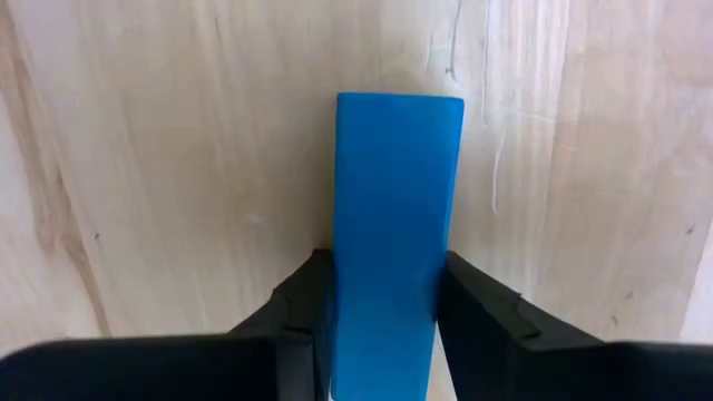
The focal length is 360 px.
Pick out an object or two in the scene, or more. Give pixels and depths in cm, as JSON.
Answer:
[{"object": "blue bar", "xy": [389, 233], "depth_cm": 8.6}]

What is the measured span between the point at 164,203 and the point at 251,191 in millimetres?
23

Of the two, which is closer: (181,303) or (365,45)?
(365,45)

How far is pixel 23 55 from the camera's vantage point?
7.9 cm

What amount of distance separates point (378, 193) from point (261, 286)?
0.042m

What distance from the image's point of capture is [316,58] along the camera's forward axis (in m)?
0.078

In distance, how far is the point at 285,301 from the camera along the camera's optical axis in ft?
0.231

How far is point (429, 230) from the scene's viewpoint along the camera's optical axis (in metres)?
0.086

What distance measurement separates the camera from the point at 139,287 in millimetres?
98

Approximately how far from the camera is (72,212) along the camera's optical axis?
91 mm

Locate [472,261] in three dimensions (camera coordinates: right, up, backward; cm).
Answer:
(3.0, -1.5, -9.5)

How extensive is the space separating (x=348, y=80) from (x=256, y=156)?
0.028 m

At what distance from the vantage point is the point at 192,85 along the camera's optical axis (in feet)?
0.264

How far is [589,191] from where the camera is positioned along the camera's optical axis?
0.288ft

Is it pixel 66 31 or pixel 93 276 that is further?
pixel 93 276

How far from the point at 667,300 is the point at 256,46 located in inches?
4.90

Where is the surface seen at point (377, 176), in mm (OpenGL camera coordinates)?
(4, 6, -83)
